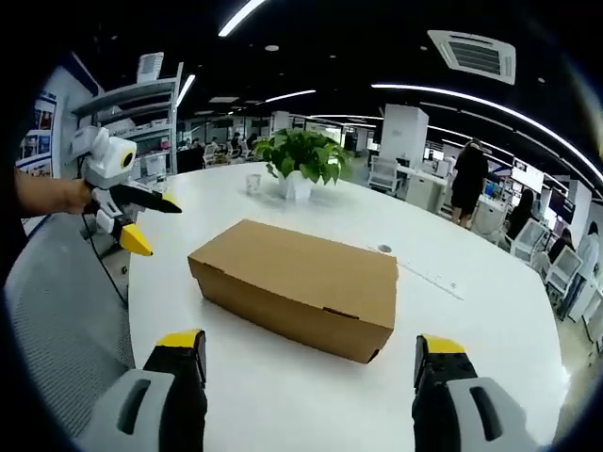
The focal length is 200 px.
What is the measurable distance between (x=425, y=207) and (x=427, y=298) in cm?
291.1

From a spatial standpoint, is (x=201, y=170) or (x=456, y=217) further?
(x=456, y=217)

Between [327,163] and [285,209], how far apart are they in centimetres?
23.3

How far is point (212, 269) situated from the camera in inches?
9.88

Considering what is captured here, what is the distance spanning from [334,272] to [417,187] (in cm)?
309.3

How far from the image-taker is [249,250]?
29.0cm

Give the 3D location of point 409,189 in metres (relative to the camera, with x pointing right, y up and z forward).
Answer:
(1.588, 0.847, 2.825)

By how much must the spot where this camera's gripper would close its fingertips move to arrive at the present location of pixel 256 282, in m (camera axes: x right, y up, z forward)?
(-0.075, 0.007, 0.104)

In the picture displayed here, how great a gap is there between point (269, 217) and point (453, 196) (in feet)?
8.61

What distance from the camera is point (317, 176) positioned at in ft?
2.39

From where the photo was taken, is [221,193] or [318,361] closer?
[318,361]

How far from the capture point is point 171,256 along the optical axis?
398 millimetres

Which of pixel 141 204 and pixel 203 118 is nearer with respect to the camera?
pixel 141 204

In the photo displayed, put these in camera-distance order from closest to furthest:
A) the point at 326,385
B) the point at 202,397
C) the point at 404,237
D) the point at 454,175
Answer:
1. the point at 202,397
2. the point at 326,385
3. the point at 404,237
4. the point at 454,175

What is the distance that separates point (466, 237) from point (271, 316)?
2.805 ft

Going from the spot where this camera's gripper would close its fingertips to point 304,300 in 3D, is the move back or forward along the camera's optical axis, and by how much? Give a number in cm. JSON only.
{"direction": "forward", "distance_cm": 8.6}

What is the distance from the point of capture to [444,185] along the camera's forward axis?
2.50 metres

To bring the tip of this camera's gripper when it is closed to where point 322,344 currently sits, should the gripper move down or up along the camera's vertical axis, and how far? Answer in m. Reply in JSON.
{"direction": "down", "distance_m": 0.079}

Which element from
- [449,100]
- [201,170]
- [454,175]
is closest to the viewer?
[201,170]

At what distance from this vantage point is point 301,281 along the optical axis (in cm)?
24.3

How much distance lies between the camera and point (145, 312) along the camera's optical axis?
0.812 ft

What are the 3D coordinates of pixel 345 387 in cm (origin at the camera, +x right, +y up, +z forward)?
(4.4, -18.2, 20.0)

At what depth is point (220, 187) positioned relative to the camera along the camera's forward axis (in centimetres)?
93.8

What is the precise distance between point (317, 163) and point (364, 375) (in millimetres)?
679

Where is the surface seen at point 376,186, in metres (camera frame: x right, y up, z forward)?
(1.147, 0.964, 3.214)

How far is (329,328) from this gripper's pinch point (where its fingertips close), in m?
0.10

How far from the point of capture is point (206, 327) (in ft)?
0.84
